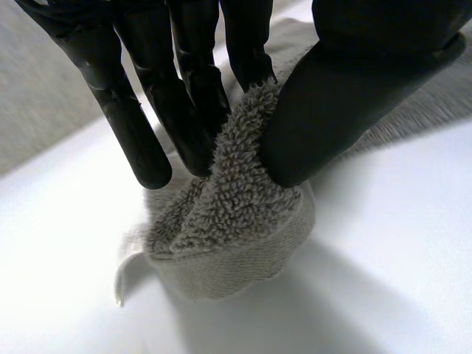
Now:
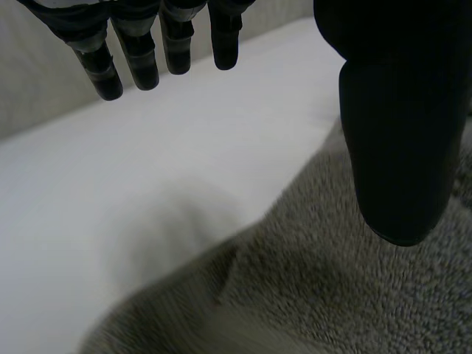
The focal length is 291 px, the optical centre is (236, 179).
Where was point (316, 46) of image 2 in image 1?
out of view
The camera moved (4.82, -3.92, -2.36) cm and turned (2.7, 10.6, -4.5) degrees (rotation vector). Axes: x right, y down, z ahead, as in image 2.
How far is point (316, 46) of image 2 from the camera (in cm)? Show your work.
In image 1: out of view, so can't triangulate
Depth ≈ 73.4 cm
